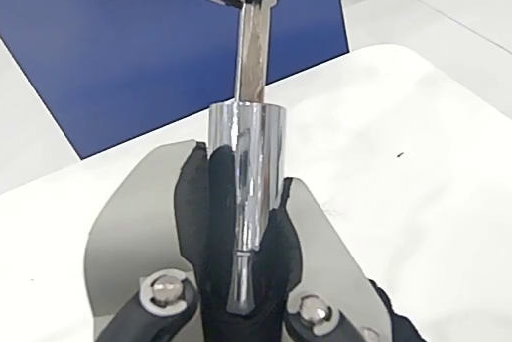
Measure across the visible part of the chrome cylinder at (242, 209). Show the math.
True size ≈ 4.7 cm
Edges: (238, 313), (248, 102)
Apparent size = √((248 - 238)² + (313 - 102)²) = 211 px
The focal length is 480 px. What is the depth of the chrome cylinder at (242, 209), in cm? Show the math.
Depth = focal length · true size / apparent size = 480 · 4.7 / 211 = 10.7 cm
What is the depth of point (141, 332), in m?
0.077
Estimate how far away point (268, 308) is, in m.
0.104
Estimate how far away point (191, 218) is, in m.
0.102
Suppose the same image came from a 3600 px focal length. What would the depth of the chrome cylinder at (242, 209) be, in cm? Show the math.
Depth = focal length · true size / apparent size = 3600 · 4.7 / 211 = 80.2 cm
